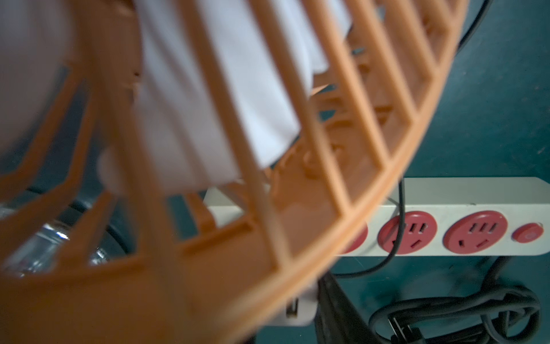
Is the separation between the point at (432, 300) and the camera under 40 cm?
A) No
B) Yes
B
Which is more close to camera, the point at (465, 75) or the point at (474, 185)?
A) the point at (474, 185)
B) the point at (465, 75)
B
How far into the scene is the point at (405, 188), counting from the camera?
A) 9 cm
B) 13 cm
B
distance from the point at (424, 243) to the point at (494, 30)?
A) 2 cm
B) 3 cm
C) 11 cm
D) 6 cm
C
